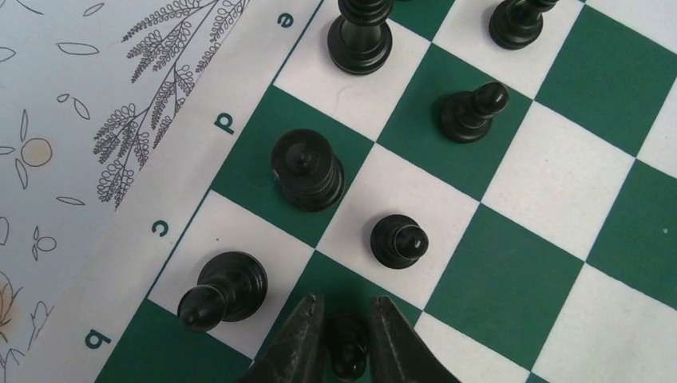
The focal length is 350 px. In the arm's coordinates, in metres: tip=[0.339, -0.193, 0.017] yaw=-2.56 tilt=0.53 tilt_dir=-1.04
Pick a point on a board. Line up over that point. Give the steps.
Board: at (534, 297)
Where the gripper would land: (346, 314)
Gap right in the picture ≈ 0.057 m
Gap up in the picture ≈ 0.002 m
Picture right, in the arm's axes = (cos(yaw), sin(yaw)) = (cos(-2.56), sin(-2.56)) = (-0.836, -0.549)
Picture up, in the arm's axes = (-sin(yaw), cos(yaw)) = (0.549, -0.836)
Move = gap right × picture right + gap up × picture up = 0.057 × (-0.836, -0.549) + 0.002 × (0.549, -0.836) = (-0.047, -0.033) m
New position = tip + move = (0.339, -0.193) + (-0.047, -0.033) = (0.292, -0.226) m
Distance to move = √((-0.047)² + (-0.033)²) = 0.057 m
Lined up already (within 0.02 m)? 0.057 ≥ 0.02, so no
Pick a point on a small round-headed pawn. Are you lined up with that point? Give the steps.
Small round-headed pawn: at (398, 234)
Where the gripper would land: (346, 314)
Gap right in the picture ≈ 0.012 m
Gap up in the picture ≈ 0.022 m
Picture right, in the arm's axes = (cos(yaw), sin(yaw)) = (cos(-2.56), sin(-2.56)) = (-0.836, -0.549)
Picture up, in the arm's axes = (-sin(yaw), cos(yaw)) = (0.549, -0.836)
Move = gap right × picture right + gap up × picture up = 0.012 × (-0.836, -0.549) + 0.022 × (0.549, -0.836) = (0.002, -0.025) m
New position = tip + move = (0.339, -0.193) + (0.002, -0.025) = (0.341, -0.218) m
Distance to move = √(0.002² + (-0.025)²) = 0.025 m
Lined up (within 0.02 m)? 0.025 ≥ 0.02, so no
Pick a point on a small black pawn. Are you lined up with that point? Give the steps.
Small black pawn: at (471, 108)
Where the gripper would land: (346, 314)
Gap right in the picture ≈ 0.035 m
Gap up in the picture ≈ 0.056 m
Picture right, in the arm's axes = (cos(yaw), sin(yaw)) = (cos(-2.56), sin(-2.56)) = (-0.836, -0.549)
Picture up, in the arm's axes = (-sin(yaw), cos(yaw)) = (0.549, -0.836)
Move = gap right × picture right + gap up × picture up = 0.035 × (-0.836, -0.549) + 0.056 × (0.549, -0.836) = (0.001, -0.066) m
New position = tip + move = (0.339, -0.193) + (0.001, -0.066) = (0.340, -0.259) m
Distance to move = √(0.001² + (-0.066)²) = 0.066 m
Lined up (within 0.02 m)? 0.066 ≥ 0.02, so no
